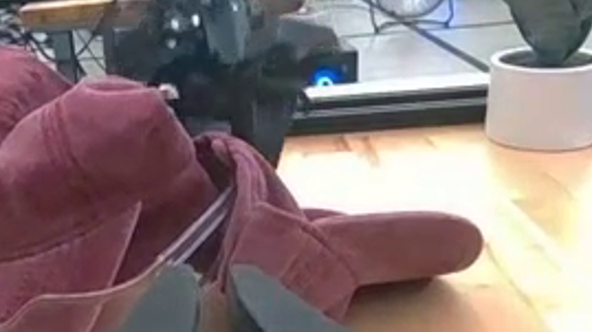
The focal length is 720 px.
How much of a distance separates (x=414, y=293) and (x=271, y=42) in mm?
185

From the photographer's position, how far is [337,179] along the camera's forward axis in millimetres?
675

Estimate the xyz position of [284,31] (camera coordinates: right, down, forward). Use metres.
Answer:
(-0.009, -0.083, 0.459)

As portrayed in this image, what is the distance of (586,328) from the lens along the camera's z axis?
1.464ft

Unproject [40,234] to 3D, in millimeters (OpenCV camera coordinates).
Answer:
(-125, 33, 334)

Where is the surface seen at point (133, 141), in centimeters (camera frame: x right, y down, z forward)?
(-7.6, -1.1, 32.8)

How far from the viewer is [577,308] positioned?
0.466 metres

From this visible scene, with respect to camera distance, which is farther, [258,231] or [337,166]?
[337,166]

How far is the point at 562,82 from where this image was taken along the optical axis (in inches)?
27.22

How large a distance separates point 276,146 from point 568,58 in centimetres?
33.3

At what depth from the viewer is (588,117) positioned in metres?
0.714

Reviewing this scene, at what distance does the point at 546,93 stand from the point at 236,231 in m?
0.423

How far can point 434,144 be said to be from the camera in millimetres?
755

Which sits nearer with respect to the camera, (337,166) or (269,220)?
(269,220)

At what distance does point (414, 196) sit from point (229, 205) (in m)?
0.285

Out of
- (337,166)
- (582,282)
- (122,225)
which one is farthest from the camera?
(337,166)

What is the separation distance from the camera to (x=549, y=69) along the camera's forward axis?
2.333 ft

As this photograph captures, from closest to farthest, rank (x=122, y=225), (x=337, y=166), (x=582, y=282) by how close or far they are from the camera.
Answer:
(x=122, y=225)
(x=582, y=282)
(x=337, y=166)

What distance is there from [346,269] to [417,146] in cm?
35.4

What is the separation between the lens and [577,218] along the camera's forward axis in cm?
58.1

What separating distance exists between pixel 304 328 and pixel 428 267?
38.6 centimetres

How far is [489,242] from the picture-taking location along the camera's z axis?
0.549 meters

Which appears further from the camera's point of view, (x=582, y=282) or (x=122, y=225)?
(x=582, y=282)
